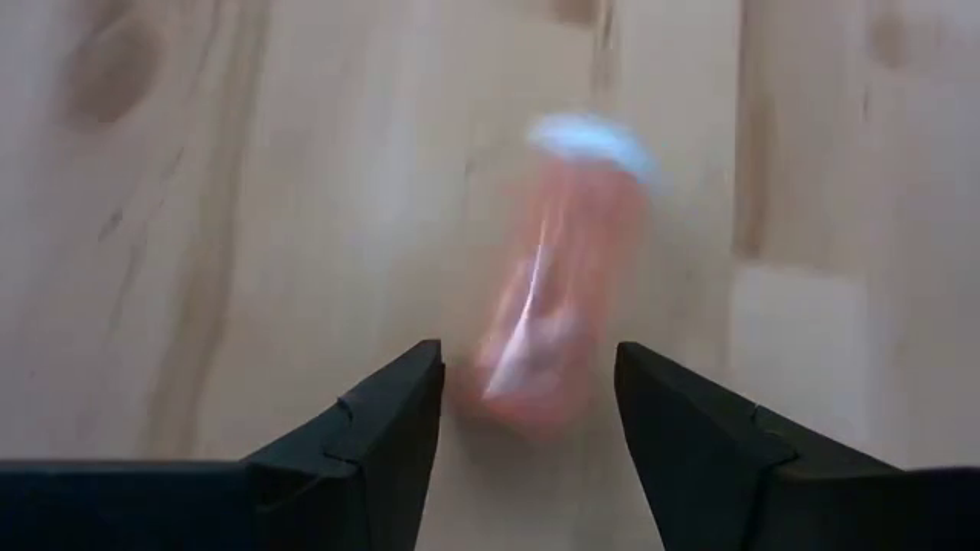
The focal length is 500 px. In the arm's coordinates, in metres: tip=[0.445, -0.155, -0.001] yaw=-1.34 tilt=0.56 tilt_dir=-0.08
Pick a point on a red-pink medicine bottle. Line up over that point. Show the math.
Red-pink medicine bottle: at (545, 291)
Where the gripper would land: (528, 366)
Error right in the image ≈ 0.004 m
Error up in the image ≈ 0.018 m
Image right, in the arm's axes = (cos(yaw), sin(yaw)) = (cos(-1.34), sin(-1.34)) = (0.229, -0.973)
Image up, in the arm's axes = (-sin(yaw), cos(yaw)) = (0.973, 0.229)
Move = error right * image right + error up * image up = 0.004 * (0.229, -0.973) + 0.018 * (0.973, 0.229) = (0.018, 0.000) m
New position = tip + move = (0.445, -0.155) + (0.018, 0.000) = (0.463, -0.155) m
Distance to move = sqrt(0.018^2 + 0.000^2) = 0.018 m
Lined up before the move (within 0.02 m)? 0.018 < 0.02, so yes
